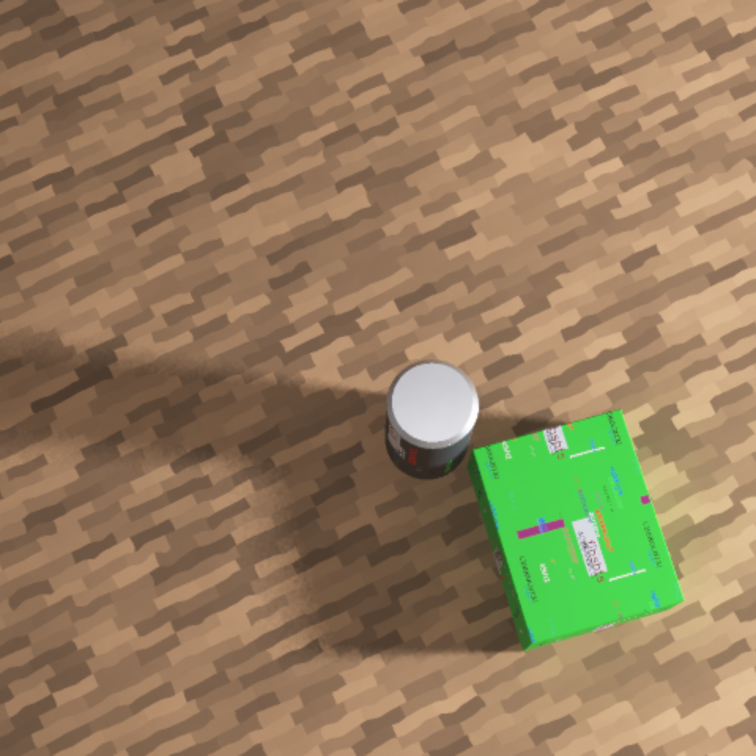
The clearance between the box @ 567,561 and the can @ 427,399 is 6 mm.
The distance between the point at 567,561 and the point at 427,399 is 160 mm.
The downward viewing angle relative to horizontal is 75 deg.
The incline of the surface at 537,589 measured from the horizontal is 0 deg.
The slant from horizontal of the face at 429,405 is 0 deg.
